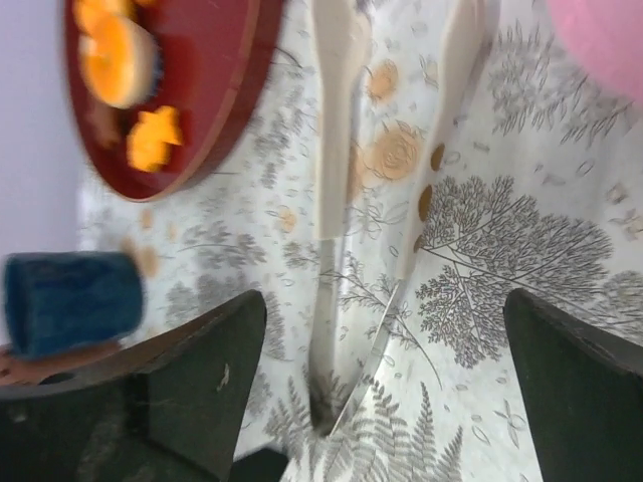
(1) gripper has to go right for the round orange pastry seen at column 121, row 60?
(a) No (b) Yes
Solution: a
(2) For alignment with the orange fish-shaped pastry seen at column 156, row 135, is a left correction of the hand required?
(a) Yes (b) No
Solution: a
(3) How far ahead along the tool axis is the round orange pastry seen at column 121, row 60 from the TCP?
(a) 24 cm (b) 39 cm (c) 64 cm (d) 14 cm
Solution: a
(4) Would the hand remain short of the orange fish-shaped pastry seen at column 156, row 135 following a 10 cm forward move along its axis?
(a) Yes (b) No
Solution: a
